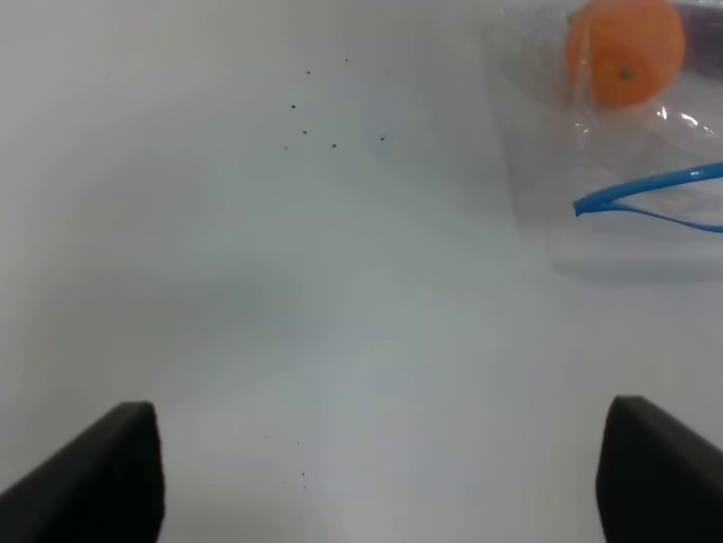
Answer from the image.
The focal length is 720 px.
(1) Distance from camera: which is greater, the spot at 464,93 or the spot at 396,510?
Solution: spot at 464,93
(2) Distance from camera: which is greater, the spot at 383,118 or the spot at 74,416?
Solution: spot at 383,118
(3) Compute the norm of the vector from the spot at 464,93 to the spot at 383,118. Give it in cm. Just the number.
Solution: 6.1
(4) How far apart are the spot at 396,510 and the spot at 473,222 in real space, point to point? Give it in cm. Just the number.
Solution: 18.5
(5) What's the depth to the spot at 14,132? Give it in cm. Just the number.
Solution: 49.9
